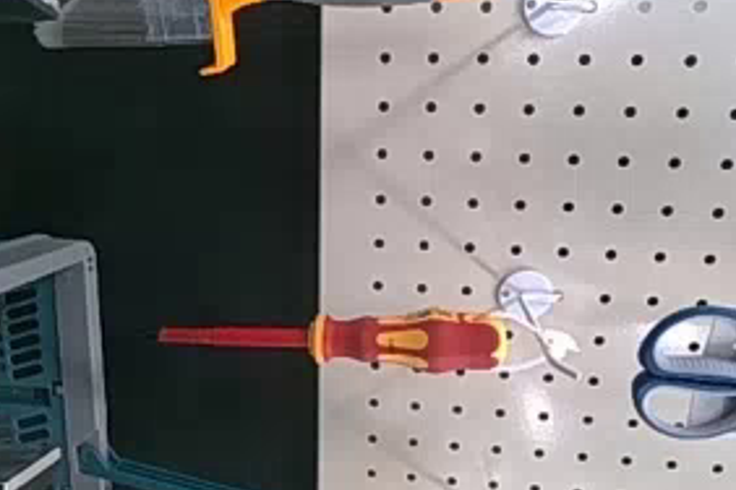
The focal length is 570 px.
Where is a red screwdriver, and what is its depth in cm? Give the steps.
Position in the image: (437, 342)
Edges: (160, 340), (507, 340)
Size in the image = 507 - 160 = 347 px
Real size: about 18.3 cm
Depth = focal length * real size / size in the image = 570 * 18.3 / 347 = 30.1 cm
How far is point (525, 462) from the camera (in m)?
0.391
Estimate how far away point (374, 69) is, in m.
0.343
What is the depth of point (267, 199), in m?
0.383
